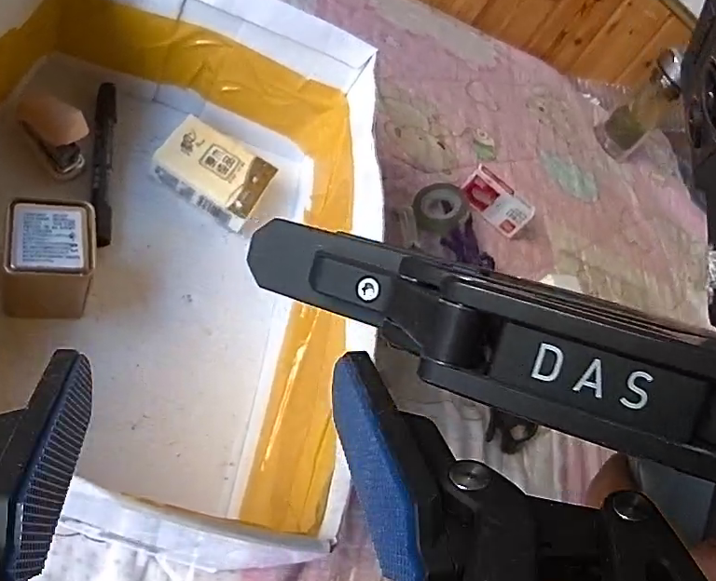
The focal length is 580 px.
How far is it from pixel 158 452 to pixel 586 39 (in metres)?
0.831

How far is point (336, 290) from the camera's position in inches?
5.22

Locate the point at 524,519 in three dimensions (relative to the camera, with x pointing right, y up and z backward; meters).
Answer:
(0.026, -0.033, -0.078)

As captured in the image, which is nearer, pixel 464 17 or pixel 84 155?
pixel 84 155

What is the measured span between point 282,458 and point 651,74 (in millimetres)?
756

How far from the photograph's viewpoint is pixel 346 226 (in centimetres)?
30.6

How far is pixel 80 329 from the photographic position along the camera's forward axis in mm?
289

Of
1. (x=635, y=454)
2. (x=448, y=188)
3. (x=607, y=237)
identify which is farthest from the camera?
(x=607, y=237)

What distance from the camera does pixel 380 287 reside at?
0.416 feet

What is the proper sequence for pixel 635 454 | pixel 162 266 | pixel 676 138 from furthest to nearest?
pixel 676 138 → pixel 162 266 → pixel 635 454

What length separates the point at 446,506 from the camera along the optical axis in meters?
0.084

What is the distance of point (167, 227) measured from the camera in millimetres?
347

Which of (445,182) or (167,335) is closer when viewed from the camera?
(167,335)

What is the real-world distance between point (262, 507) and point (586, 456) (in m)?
0.311

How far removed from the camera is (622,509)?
0.079 m

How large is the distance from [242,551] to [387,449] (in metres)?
0.127

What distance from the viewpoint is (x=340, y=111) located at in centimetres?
38.2

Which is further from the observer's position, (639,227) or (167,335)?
(639,227)

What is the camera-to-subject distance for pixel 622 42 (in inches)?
31.09

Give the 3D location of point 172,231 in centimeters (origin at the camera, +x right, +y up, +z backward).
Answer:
(-11.7, 3.7, -34.9)

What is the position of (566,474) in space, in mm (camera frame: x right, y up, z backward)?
(174, -148, -429)

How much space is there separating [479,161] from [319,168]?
24.1 cm

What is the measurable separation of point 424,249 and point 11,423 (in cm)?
40.4
